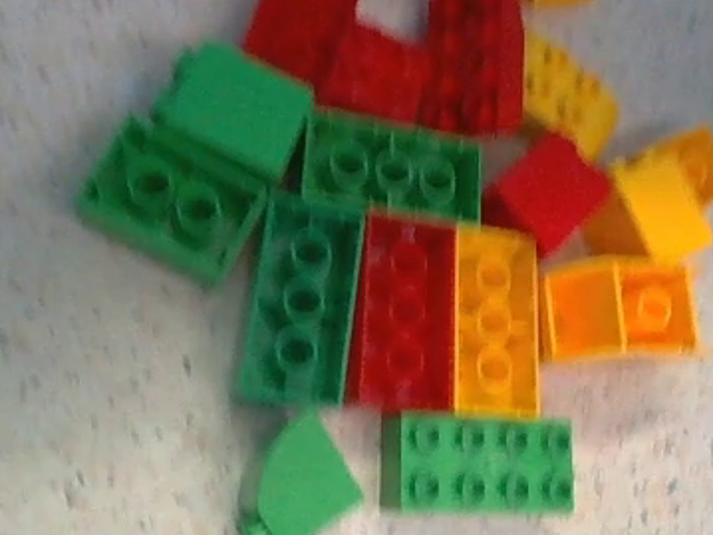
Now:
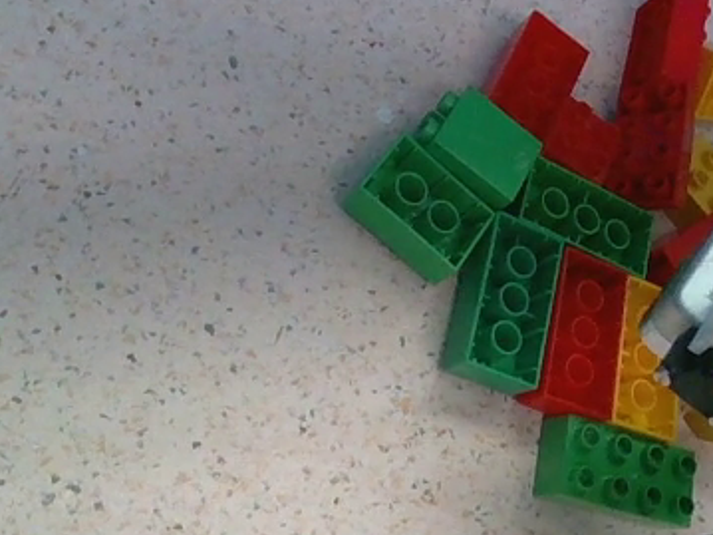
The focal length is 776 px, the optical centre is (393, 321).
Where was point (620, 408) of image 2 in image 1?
[464, 392]
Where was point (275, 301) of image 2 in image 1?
[11, 353]
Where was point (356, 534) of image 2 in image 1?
out of view
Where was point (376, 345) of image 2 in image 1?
[152, 375]
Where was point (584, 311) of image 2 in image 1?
[404, 284]
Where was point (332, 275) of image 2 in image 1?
[82, 304]
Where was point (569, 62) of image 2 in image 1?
out of view
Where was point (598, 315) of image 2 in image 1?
[426, 283]
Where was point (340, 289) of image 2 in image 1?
[95, 319]
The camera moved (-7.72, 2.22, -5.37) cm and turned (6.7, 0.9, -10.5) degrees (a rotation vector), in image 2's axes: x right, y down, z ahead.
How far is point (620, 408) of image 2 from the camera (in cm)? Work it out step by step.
Match in image 1: (464, 392)
Lens distortion: small
Without the rotation = (464, 392) rotated by (-6.7, -0.9, 10.5) degrees = (430, 495)
Parallax in x = 430 - 620 = -190 px
Pixels from centre = 430 - 393 = 37 px
Depth = (focal length × move right - pixels from centre × move ahead) / parallax = (776 × (-7.72) - 37 × (-5.37)) / (-190) = (-5990.72 - (-198.69)) / (-190) = -5792.03 / (-190) = 30.5 cm
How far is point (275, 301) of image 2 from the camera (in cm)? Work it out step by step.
Match in image 1: (11, 353)
Lens distortion: small
Without the rotation = (11, 353) rotated by (-6.7, -0.9, 10.5) degrees = (-15, 372)
Parallax in x = -15 - 275 = -290 px
Pixels from centre = -15 - 393 = -408 px
Depth = (focal length × move right - pixels from centre × move ahead) / parallax = (776 × (-7.72) - (-408) × (-5.37)) / (-290) = (-5990.72 - 2190.96) / (-290) = -8181.68 / (-290) = 28.2 cm
